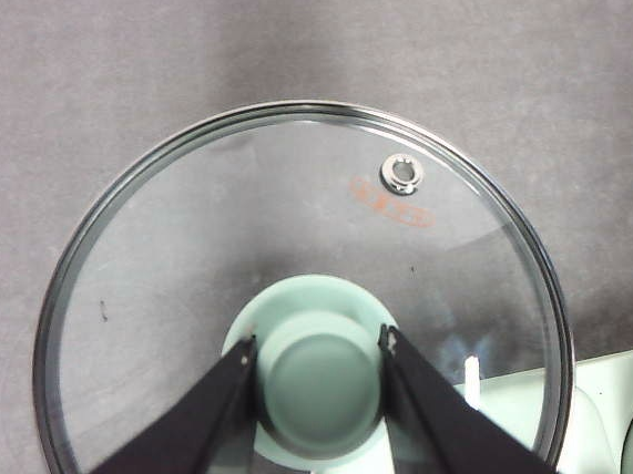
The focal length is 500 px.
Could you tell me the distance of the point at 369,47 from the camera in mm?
434

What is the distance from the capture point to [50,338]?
14.8cm

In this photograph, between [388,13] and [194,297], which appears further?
[388,13]

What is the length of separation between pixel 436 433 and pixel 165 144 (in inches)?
4.88

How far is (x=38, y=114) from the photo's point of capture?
398mm

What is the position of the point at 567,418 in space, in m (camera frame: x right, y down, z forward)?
(0.076, 0.055, 0.153)

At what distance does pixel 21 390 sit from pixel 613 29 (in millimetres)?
569

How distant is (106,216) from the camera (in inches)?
6.06

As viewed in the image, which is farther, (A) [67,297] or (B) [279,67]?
(B) [279,67]

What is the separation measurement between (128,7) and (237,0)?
92 mm

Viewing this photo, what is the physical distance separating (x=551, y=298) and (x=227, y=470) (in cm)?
11.7

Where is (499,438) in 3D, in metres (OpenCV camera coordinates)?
(0.027, 0.030, 0.076)

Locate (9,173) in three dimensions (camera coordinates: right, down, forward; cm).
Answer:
(-23.4, -4.9, 38.6)

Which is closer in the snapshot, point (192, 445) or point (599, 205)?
point (192, 445)

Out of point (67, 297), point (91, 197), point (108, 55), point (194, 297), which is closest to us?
point (67, 297)

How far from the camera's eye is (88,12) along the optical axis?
42.2 centimetres

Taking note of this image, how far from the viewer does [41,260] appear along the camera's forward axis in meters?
0.373

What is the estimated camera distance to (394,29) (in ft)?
1.444

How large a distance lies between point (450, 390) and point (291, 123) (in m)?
0.104

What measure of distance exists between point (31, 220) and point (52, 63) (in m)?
0.132

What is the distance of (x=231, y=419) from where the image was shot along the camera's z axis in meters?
0.091

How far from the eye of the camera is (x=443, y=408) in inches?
3.32

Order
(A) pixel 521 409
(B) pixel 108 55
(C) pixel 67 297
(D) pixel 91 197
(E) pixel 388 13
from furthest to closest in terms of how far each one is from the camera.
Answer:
(E) pixel 388 13 > (B) pixel 108 55 > (D) pixel 91 197 > (A) pixel 521 409 > (C) pixel 67 297
